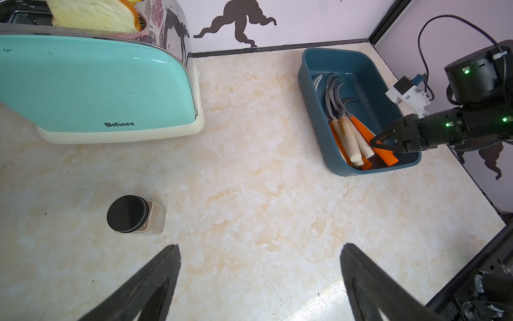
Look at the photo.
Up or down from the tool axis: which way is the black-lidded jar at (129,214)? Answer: down
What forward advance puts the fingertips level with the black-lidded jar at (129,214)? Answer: around 10.6 cm
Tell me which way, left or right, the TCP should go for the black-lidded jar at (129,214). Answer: left
